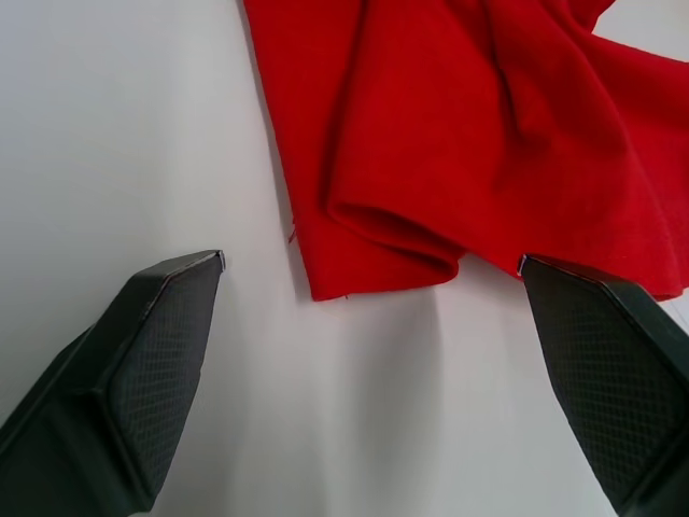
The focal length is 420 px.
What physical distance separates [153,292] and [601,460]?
0.077 metres

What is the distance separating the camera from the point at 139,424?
0.200 ft

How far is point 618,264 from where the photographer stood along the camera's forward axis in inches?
5.07

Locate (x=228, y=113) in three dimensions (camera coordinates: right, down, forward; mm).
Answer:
(-34, -41, 122)

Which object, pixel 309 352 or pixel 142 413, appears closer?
pixel 142 413

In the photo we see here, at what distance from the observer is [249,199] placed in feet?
0.373

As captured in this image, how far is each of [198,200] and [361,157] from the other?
0.144 ft

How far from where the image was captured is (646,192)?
0.445 ft

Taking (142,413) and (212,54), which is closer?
(142,413)

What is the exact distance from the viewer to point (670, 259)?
0.134m

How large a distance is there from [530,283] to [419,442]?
49 millimetres

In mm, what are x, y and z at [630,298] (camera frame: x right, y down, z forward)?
(45, 7, 66)

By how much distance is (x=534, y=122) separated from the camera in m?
0.148

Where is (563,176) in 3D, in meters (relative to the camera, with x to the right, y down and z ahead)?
(0.072, -0.026, 0.137)

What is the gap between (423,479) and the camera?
0.346 feet

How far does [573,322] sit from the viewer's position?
0.076 meters

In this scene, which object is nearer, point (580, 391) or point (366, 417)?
point (580, 391)

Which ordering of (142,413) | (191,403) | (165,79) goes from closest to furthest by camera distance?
1. (142,413)
2. (191,403)
3. (165,79)

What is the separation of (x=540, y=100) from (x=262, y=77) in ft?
0.320

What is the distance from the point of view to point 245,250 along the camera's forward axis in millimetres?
108

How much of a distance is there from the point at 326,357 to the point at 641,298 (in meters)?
0.068

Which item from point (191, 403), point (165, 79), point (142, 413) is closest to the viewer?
point (142, 413)

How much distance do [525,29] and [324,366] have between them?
0.141m
